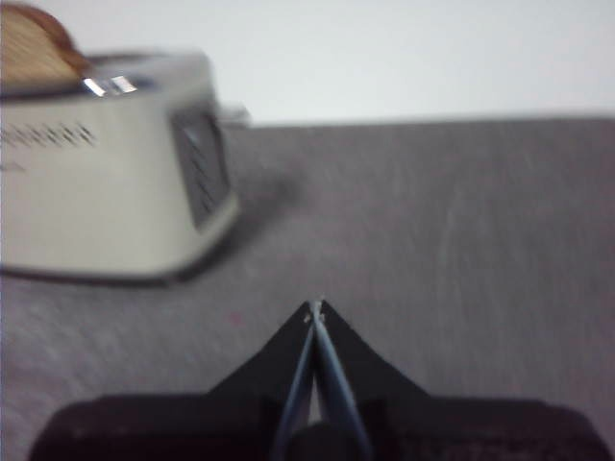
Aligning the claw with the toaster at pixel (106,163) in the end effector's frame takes 15.0 centimetres left and 0.3 centimetres up.
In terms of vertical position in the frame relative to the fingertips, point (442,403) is further down.
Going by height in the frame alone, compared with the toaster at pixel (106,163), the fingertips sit lower.
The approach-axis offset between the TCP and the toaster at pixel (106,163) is 20.5 centimetres.
